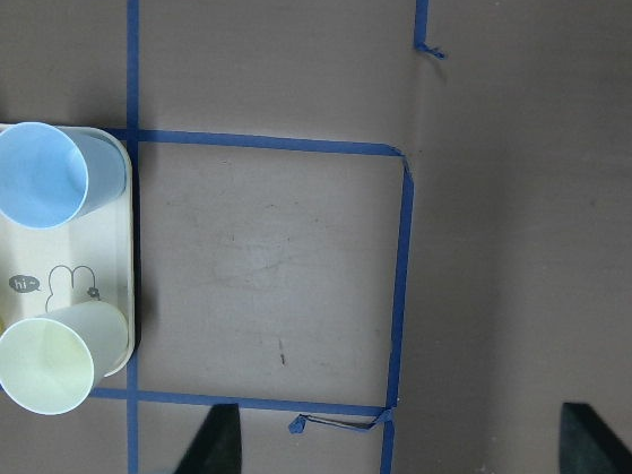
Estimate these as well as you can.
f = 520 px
- Is there a blue cup in view? Yes or no?
- yes
- How far am I from the pale cup @ 49,369, measured at the fingertips? Measure in millimetres.
- about 403mm
